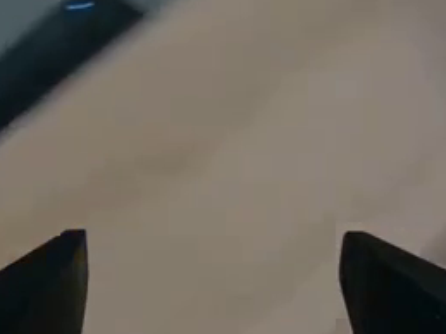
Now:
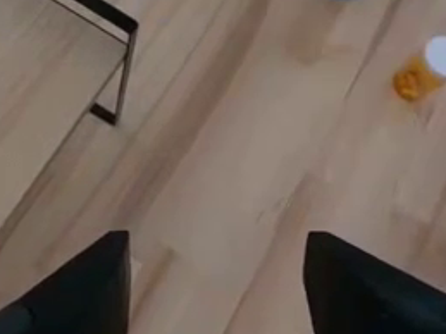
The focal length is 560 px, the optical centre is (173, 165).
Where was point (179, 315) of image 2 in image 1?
out of view
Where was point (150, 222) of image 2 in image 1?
out of view
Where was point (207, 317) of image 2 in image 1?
out of view
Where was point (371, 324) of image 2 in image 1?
on the gripper
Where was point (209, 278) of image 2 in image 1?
out of view
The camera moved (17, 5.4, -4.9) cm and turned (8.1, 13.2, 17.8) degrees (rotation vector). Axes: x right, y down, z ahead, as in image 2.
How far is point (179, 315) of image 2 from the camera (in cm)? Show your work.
In image 1: out of view, so can't triangulate
Estimated depth ~ 49.7 cm
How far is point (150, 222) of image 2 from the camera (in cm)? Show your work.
In image 1: out of view, so can't triangulate
Estimated depth ~ 51.8 cm
